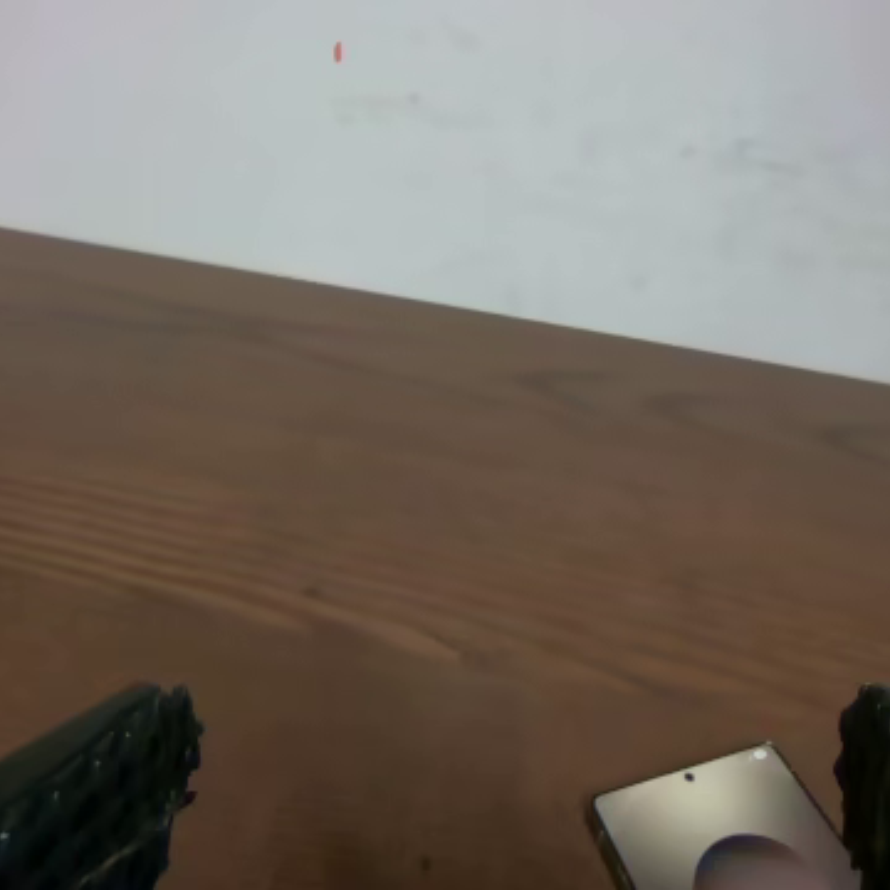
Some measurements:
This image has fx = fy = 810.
Robot, how far are your fingertips from the phone (cm)? Digits only. 19.9
